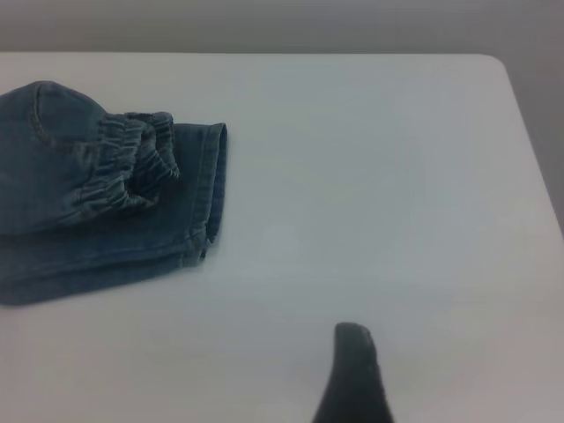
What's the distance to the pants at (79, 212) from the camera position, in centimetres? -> 50.2 cm.
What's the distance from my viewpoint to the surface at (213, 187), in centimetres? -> 58.9 cm.
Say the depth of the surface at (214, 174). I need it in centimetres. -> 59.1 cm.
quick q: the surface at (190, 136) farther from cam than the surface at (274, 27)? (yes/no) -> No.
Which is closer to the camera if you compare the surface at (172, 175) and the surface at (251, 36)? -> The surface at (172, 175).
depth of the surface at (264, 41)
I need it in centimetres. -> 81.4 cm.
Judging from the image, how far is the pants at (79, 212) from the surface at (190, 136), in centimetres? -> 17.5 cm.
